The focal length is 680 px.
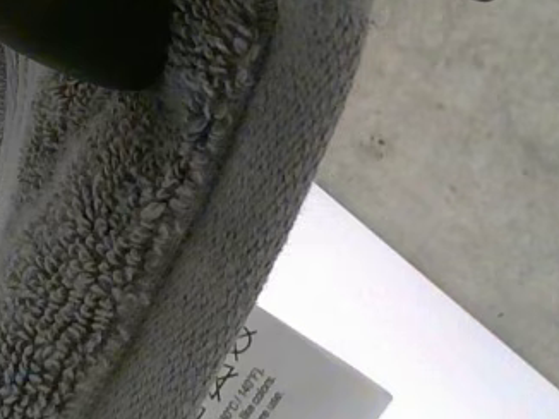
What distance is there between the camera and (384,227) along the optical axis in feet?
2.275

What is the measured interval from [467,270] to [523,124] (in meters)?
0.148

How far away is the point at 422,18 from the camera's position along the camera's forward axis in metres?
0.635

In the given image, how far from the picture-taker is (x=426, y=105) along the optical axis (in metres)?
0.651

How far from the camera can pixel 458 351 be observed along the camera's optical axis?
0.618 m

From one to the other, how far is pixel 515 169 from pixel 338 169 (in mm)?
169

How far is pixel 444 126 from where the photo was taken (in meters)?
0.647

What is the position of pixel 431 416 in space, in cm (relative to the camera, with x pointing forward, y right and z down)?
(53.9, 11.3, 15.4)

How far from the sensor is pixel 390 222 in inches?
27.18

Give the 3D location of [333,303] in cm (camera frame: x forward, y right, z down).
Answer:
(57.1, 4.3, 7.5)

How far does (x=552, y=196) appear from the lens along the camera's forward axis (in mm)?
620

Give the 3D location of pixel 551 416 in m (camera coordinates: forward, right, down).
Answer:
(0.615, 0.229, 0.174)

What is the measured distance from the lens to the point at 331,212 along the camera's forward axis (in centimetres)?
68.7

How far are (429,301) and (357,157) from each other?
6.09 inches

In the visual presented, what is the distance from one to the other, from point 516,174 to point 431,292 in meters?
0.135

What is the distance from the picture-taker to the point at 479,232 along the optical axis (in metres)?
0.655
